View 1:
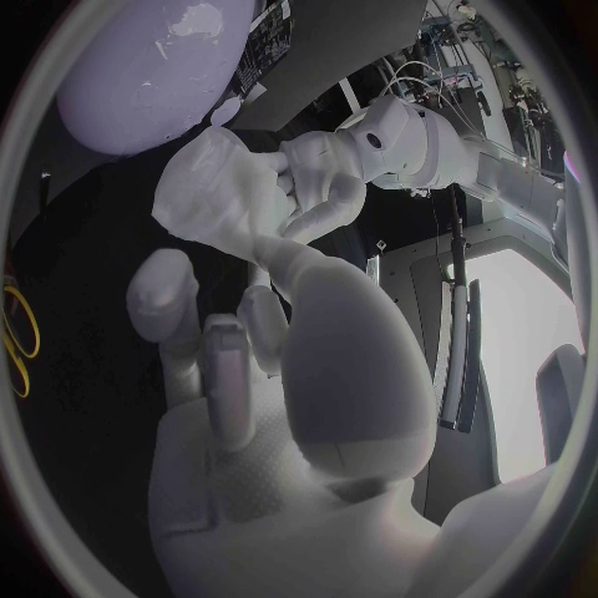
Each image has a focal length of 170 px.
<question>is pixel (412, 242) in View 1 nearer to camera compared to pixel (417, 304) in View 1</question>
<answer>no</answer>
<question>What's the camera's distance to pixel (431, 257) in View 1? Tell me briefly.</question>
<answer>Somewhere near 1.89 m.</answer>
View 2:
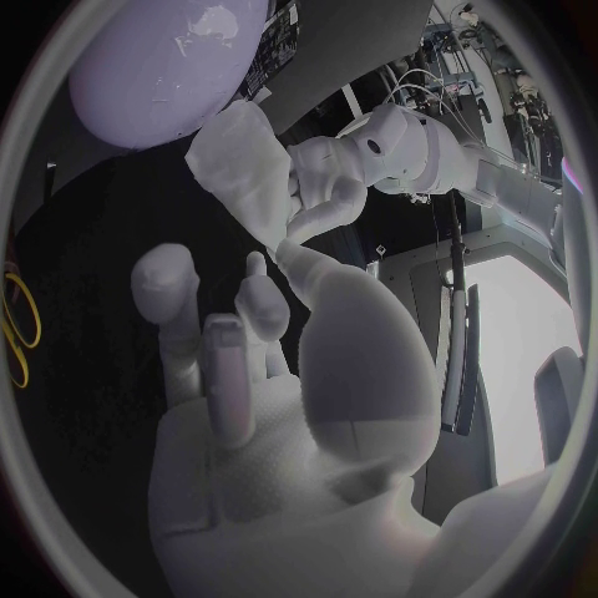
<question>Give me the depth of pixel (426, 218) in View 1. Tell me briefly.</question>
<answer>2.05 m or so.</answer>
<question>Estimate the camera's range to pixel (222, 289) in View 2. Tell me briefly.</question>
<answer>Depth: 0.60 m.</answer>
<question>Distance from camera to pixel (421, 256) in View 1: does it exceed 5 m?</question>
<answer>no</answer>
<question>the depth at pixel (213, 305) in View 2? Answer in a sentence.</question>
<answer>The camera is 0.57 m from pixel (213, 305) in View 2.</answer>
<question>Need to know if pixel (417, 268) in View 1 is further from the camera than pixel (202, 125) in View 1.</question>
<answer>yes</answer>
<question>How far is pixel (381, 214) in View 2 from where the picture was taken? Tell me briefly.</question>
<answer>Roughly 2.27 m from the viewpoint.</answer>
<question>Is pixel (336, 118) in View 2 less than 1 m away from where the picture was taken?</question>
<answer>no</answer>
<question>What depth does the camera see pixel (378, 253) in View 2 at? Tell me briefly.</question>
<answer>Maybe 2.56 m.</answer>
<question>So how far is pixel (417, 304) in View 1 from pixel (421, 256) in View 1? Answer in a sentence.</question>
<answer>They're about 0.83 m apart.</answer>
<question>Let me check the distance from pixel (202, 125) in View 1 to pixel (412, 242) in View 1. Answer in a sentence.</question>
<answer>I'd say 2.98 m.</answer>
